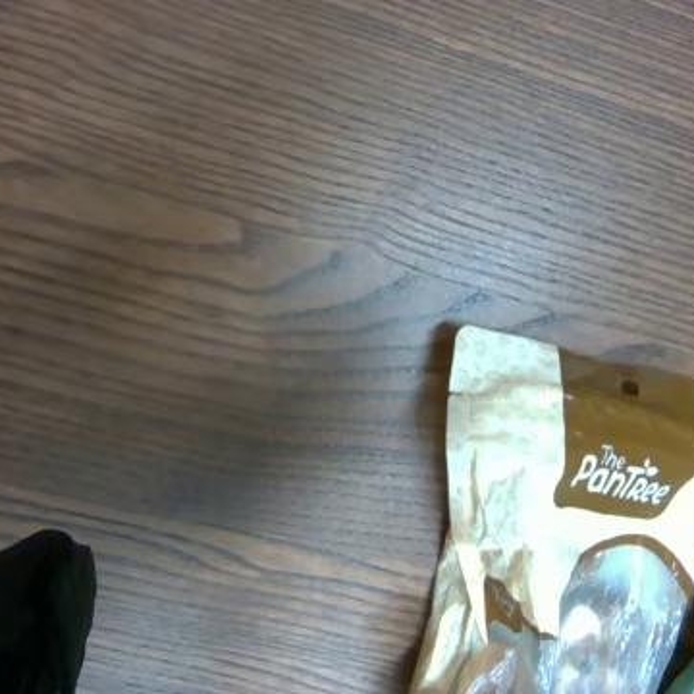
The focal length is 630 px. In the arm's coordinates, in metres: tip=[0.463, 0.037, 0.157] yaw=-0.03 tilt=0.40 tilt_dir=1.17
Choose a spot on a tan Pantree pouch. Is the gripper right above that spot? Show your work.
Tan Pantree pouch: pixel (604, 450)
Spot straight below the gripper: (322, 396)
Error right in the image ~ 0.103 m
Error up in the image ~ -0.015 m
Image right, in the arm's axes = (cos(yaw), sin(yaw)) = (cos(-0.03), sin(-0.03)) = (1.000, -0.030)
Image up, in the arm's axes = (-sin(yaw), cos(yaw)) = (0.030, 1.000)
Move = error right * image right + error up * image up = 0.103 * (1.000, -0.030) + (-0.015) * (0.030, 1.000) = (0.103, -0.018) m
Target = tip + move = (0.463, 0.037) + (0.103, -0.018) = (0.566, 0.019) m
Length of the move = sqrt(0.103**2 + (-0.018)**2) = 0.105 m
Lined up (within 0.02 m)? 0.105 >= 0.02, so no
